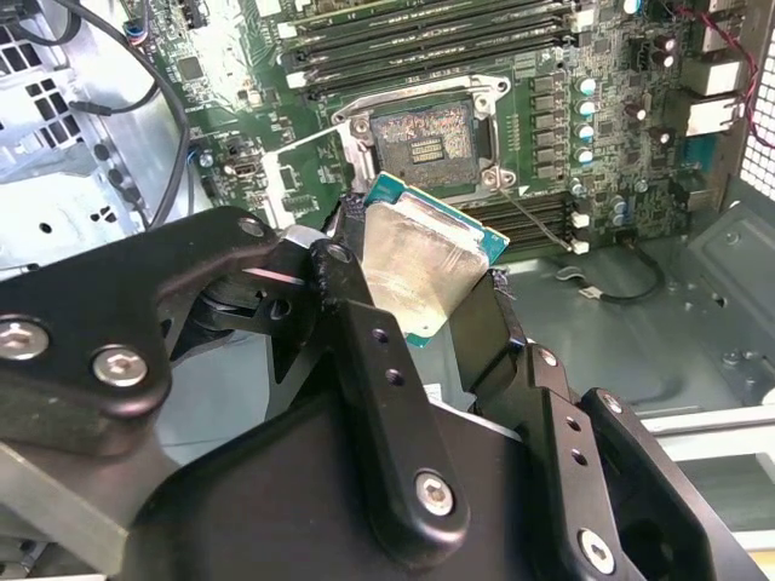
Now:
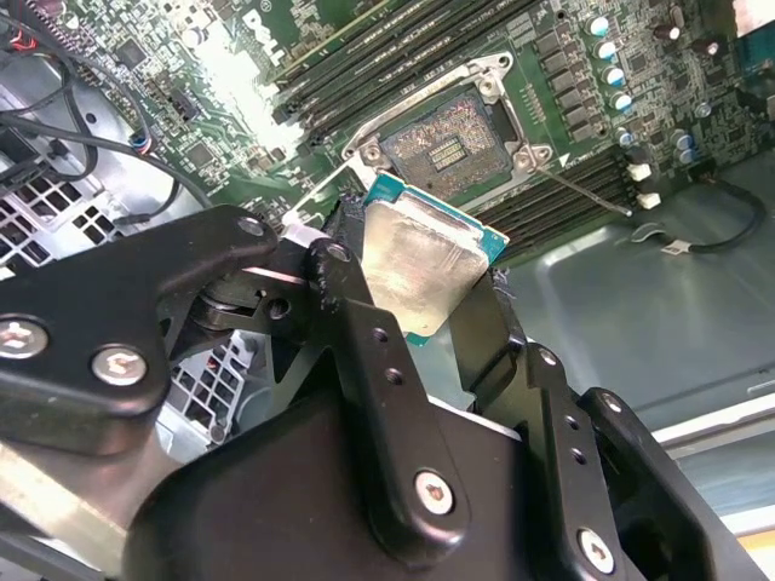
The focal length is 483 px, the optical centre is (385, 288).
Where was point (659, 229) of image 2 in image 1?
[580, 273]
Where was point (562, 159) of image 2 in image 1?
[521, 189]
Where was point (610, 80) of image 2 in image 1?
[581, 135]
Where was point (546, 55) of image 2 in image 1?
[538, 94]
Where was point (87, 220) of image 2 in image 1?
[41, 92]
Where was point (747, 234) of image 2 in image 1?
[647, 296]
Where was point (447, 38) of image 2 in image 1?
[462, 47]
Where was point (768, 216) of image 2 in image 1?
[666, 286]
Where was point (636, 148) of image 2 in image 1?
[583, 199]
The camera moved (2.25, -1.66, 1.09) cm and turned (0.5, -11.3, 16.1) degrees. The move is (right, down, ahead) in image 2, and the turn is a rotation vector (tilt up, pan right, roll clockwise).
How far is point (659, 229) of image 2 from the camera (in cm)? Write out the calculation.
In image 1: (580, 273)
Lens distortion: small
Without the rotation = (580, 273) rotated by (-0.5, 11.3, -16.1) degrees = (687, 202)
Parallax in x = 687 - 659 = 28 px
Pixels from centre = 687 - 385 = 302 px
Depth = (focal length * move right - pixels from centre * move ahead) / parallax = (483 * 2.25 - 302 * 1.09) / 28 = (1086.75 - 329.18) / 28 = 757.57 / 28 = 27.1 cm
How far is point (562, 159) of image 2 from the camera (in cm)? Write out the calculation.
In image 1: (521, 189)
Lens distortion: small
Without the rotation = (521, 189) rotated by (-0.5, 11.3, -16.1) degrees = (594, 136)
Parallax in x = 594 - 562 = 32 px
Pixels from centre = 594 - 385 = 209 px
Depth = (focal length * move right - pixels from centre * move ahead) / parallax = (483 * 2.25 - 209 * 1.09) / 32 = (1086.75 - 227.81) / 32 = 858.94 / 32 = 26.8 cm
